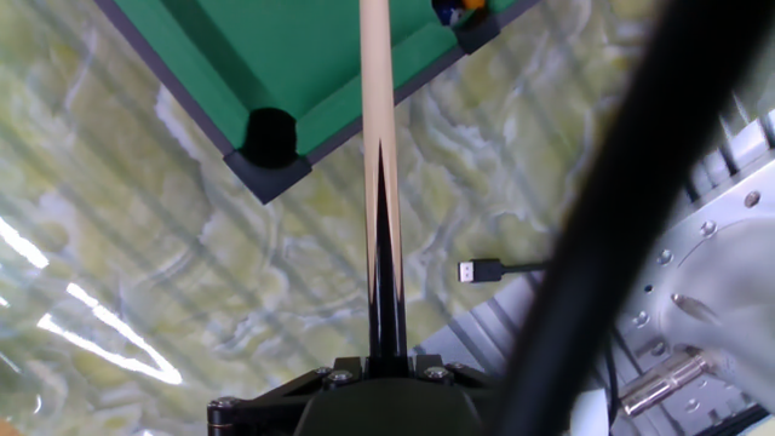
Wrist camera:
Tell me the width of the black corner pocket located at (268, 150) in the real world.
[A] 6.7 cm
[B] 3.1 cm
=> B
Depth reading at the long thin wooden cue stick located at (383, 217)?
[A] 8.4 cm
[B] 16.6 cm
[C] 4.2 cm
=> B
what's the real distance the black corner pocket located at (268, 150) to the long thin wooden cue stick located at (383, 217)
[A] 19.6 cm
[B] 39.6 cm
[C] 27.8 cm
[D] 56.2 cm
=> A
